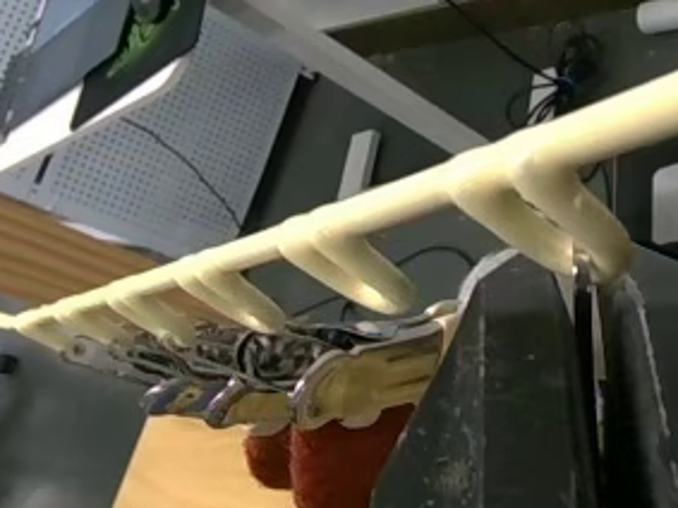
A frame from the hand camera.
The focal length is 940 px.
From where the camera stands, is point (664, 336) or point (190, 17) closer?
point (664, 336)
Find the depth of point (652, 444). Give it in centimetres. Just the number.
6.5
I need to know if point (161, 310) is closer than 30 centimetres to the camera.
Yes.
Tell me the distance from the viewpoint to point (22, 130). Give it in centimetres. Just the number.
131.6
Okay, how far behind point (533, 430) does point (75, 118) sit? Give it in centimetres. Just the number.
110.4
